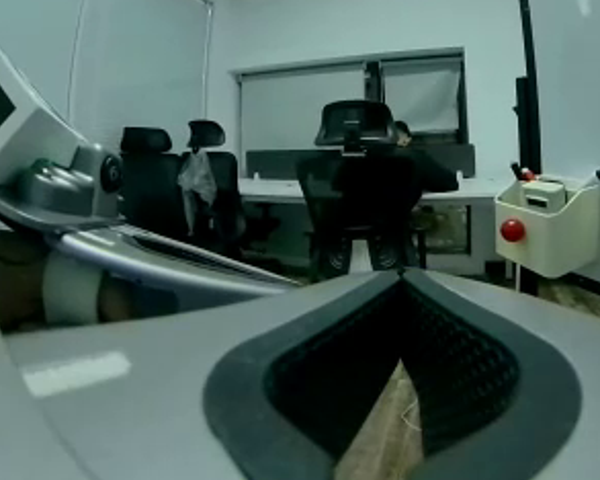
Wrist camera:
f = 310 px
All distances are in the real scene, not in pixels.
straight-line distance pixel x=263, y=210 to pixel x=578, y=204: 2.26 metres
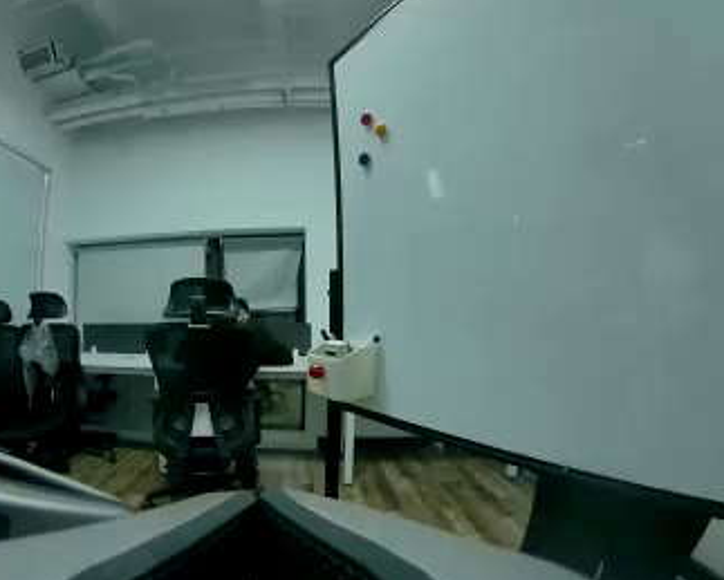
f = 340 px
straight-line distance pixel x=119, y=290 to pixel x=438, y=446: 3.00 metres
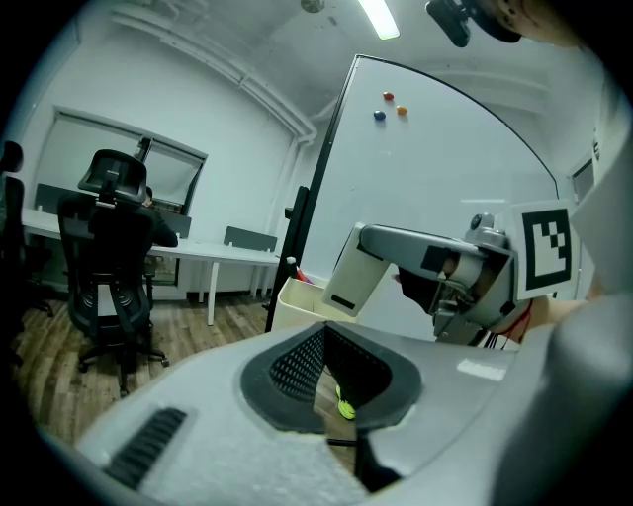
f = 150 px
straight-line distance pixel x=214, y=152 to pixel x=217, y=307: 1.89 metres
